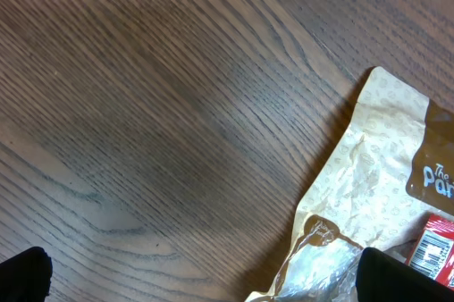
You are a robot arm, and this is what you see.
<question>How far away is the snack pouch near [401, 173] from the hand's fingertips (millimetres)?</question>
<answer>142 millimetres.</answer>
